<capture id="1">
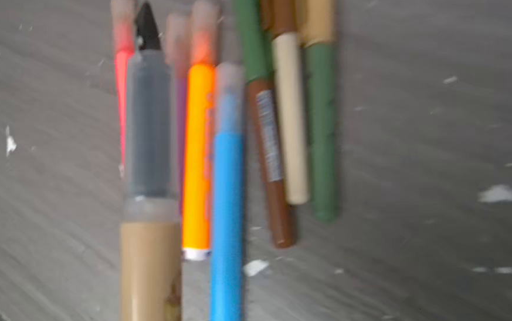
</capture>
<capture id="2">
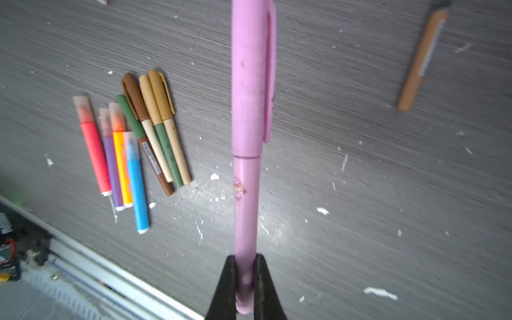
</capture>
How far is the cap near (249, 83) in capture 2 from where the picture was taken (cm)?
6.4
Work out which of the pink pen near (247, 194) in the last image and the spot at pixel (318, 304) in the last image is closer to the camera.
pink pen near (247, 194) in the last image
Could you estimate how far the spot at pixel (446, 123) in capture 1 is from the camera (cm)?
20.1
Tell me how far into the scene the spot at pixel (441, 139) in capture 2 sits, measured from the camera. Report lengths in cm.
17.5
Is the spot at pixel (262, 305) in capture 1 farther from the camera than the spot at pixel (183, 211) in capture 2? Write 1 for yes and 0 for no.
0
